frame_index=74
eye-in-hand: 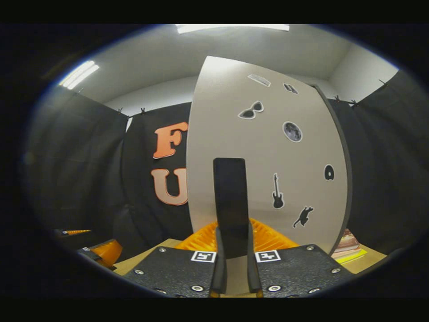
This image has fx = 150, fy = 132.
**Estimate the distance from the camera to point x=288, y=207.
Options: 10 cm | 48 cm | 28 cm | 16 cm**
16 cm

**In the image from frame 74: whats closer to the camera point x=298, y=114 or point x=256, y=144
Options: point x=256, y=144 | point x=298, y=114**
point x=256, y=144

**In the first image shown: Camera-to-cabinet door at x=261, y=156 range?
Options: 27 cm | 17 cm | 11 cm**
17 cm

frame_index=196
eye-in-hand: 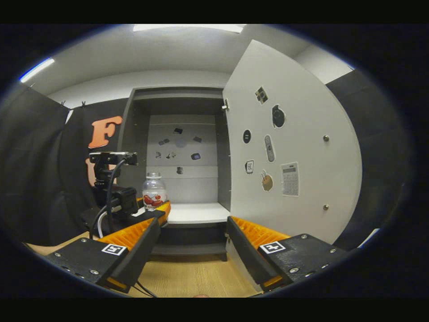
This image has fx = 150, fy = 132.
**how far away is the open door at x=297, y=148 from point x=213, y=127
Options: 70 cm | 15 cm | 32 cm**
70 cm

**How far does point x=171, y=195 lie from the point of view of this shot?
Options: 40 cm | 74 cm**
74 cm

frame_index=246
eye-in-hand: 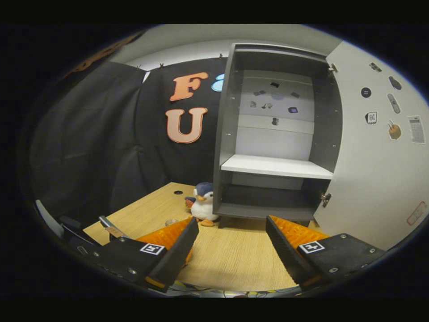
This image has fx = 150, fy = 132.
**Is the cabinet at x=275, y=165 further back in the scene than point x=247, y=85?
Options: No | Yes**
No

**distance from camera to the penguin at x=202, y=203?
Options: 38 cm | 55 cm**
55 cm

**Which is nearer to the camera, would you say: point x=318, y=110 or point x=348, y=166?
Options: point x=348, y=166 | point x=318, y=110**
point x=348, y=166

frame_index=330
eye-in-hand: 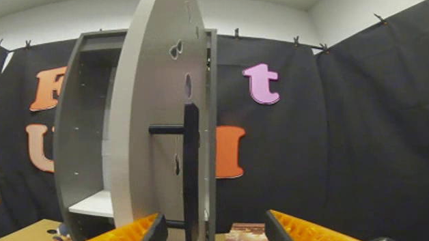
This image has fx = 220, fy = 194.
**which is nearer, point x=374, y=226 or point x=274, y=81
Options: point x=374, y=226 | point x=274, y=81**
point x=374, y=226

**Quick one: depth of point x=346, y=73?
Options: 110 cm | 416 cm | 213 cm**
110 cm

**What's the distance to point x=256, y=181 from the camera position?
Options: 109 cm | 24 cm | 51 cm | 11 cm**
109 cm

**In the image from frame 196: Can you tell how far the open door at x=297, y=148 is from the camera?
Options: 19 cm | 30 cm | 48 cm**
19 cm

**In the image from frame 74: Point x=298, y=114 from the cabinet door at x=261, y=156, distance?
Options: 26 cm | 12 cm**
12 cm

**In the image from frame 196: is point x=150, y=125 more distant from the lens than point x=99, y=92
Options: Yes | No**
No

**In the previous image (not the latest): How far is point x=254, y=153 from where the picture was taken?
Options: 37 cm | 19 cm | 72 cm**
72 cm

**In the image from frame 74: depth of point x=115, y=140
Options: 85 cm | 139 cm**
85 cm

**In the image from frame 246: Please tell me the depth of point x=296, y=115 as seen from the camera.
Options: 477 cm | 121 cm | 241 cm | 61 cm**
61 cm

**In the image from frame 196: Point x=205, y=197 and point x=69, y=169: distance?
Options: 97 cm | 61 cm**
97 cm

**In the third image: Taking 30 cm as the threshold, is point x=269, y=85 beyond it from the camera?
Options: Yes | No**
Yes

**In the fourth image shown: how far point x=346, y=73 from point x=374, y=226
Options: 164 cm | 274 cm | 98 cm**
98 cm

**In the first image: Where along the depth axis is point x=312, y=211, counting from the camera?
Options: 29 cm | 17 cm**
17 cm

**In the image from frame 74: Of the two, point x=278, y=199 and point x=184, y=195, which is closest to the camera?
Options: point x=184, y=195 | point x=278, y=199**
point x=278, y=199

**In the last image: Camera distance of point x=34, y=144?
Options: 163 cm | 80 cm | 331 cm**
80 cm

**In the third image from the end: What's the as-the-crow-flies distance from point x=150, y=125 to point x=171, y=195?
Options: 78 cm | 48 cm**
48 cm

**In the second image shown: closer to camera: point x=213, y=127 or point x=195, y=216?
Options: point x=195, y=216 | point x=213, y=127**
point x=195, y=216

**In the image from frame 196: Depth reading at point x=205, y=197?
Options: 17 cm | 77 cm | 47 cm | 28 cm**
77 cm

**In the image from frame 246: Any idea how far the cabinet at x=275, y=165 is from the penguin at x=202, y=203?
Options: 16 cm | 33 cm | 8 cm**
33 cm

